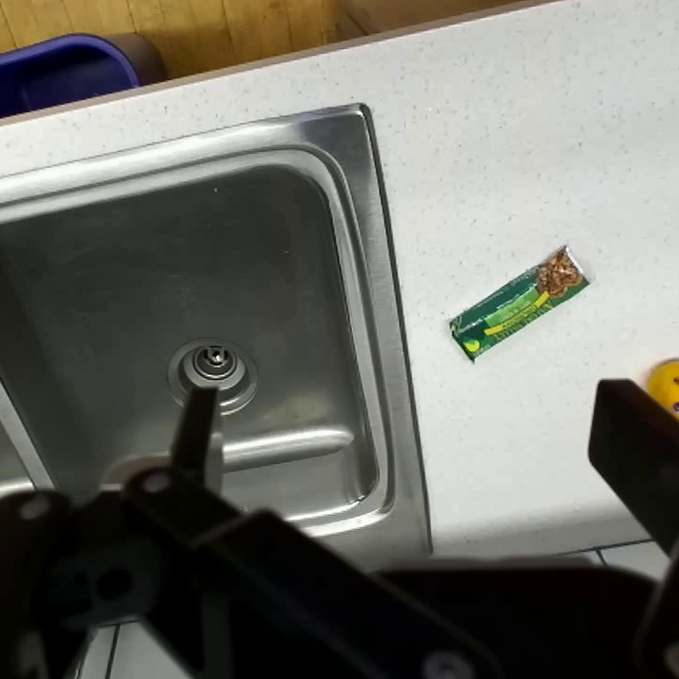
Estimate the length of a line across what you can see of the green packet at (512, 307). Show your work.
Real size ~ 13.0 cm
Endpoints: (458, 343), (577, 265)
Size in pixels = sqrt((577 - 458)**2 + (343 - 265)**2) = 142 px
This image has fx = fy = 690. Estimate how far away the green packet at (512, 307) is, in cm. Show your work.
Depth = focal length * real size / size in pixels = 690 * 13.0 / 142 = 63.2 cm
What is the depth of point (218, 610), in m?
0.094
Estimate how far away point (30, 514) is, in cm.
10.6
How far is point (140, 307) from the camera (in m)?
0.802
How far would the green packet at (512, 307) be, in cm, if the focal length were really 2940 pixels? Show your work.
Depth = focal length * real size / size in pixels = 2940 * 13.0 / 142 = 269.2 cm
